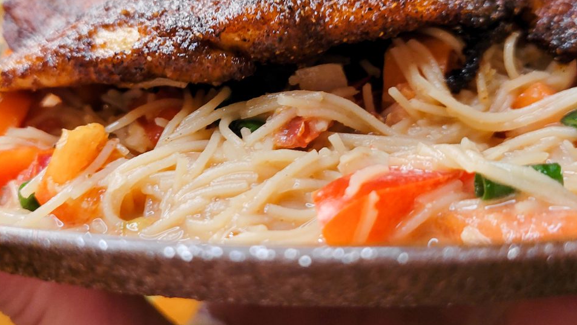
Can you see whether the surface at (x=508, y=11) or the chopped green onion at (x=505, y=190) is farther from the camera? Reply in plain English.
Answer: Of the surface at (x=508, y=11) and the chopped green onion at (x=505, y=190), the camera is farther from the surface at (x=508, y=11).
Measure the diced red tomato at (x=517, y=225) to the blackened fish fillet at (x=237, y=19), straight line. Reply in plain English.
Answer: Taking depth into account, the diced red tomato at (x=517, y=225) and the blackened fish fillet at (x=237, y=19) are 6.2 cm apart.
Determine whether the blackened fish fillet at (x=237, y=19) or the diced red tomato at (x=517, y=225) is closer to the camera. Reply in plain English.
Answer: Between the blackened fish fillet at (x=237, y=19) and the diced red tomato at (x=517, y=225), the one more in the foreground is the diced red tomato.
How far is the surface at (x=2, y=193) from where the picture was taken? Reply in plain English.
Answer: The distance between the lens and the surface at (x=2, y=193) is 21.6 cm.
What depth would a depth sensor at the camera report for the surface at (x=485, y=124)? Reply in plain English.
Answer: The estimated depth of the surface at (x=485, y=124) from the camera is 21.1 cm.
